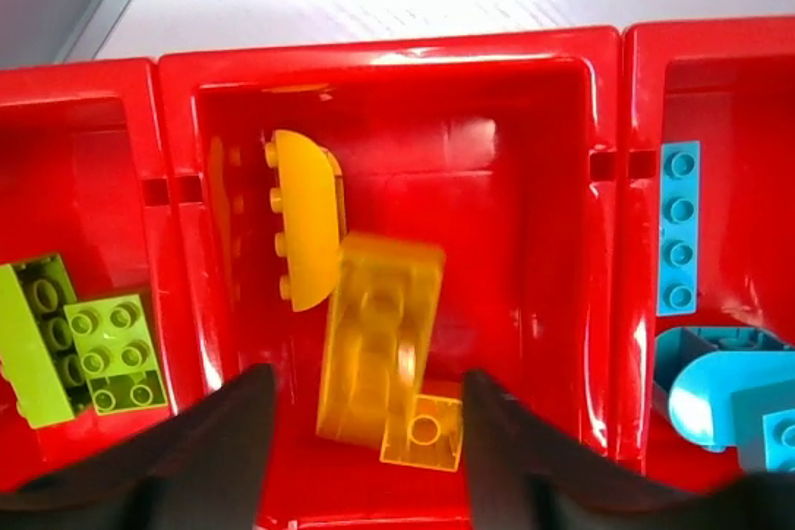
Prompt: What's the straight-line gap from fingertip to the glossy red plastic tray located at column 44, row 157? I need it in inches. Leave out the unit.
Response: 6.7

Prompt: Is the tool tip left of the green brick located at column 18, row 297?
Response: no

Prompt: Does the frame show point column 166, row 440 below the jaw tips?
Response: yes

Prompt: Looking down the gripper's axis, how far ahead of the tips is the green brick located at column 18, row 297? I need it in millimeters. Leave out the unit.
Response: 53

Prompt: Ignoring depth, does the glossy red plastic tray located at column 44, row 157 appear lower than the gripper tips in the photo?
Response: no

